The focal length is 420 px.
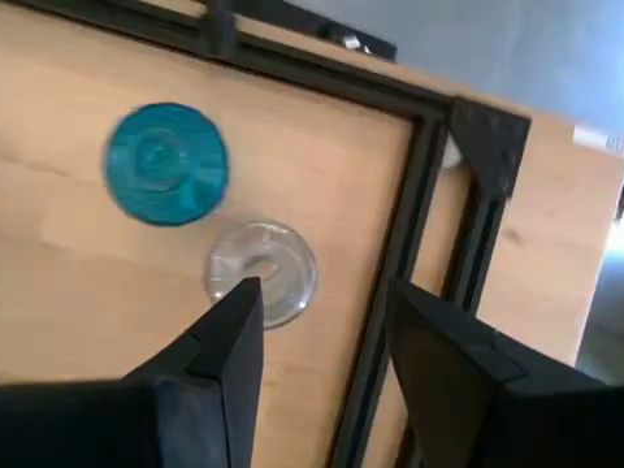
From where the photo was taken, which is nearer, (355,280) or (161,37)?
(161,37)

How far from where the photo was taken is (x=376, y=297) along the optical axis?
0.312 meters

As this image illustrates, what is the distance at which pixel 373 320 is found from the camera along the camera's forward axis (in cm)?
31.0

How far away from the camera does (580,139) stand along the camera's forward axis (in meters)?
0.340

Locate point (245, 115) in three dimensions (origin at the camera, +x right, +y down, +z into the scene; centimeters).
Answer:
(-4.8, -8.4, 29.4)

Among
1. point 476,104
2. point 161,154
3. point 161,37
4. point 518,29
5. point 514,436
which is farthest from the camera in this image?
point 518,29

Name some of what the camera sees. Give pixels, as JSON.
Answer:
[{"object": "clear glass vase", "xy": [260, 272]}, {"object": "round teal-blue glass vase", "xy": [164, 165]}]

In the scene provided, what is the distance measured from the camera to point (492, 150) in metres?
0.310

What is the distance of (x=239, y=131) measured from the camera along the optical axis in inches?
11.58

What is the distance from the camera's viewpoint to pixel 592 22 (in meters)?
1.328

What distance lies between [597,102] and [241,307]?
1.593 m

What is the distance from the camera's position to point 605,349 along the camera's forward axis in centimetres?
138.4

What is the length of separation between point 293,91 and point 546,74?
4.248 feet

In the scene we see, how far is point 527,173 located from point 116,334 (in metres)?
0.323

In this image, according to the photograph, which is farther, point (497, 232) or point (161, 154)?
point (497, 232)

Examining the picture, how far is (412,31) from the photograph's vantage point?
1.230m

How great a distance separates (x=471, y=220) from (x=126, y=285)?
0.826ft

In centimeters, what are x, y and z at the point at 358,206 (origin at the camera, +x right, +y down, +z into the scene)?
(3.3, -2.1, 31.4)
